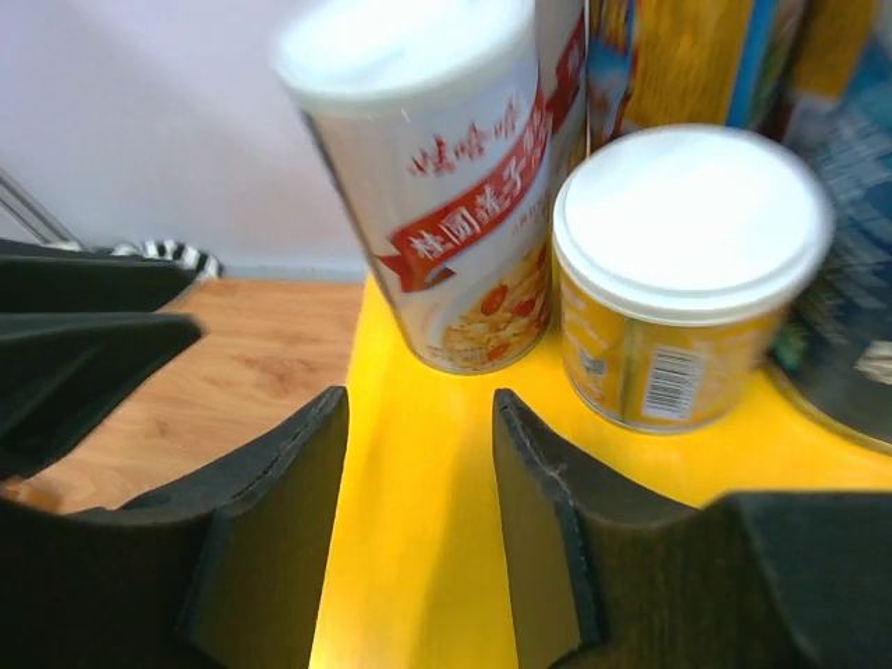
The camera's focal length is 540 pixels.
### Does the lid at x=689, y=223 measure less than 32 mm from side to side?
no

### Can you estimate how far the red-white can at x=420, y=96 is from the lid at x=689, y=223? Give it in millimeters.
approximately 72 mm

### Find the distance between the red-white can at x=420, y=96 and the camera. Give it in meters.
approximately 0.117 m

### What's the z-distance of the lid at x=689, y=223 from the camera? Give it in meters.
approximately 0.134 m

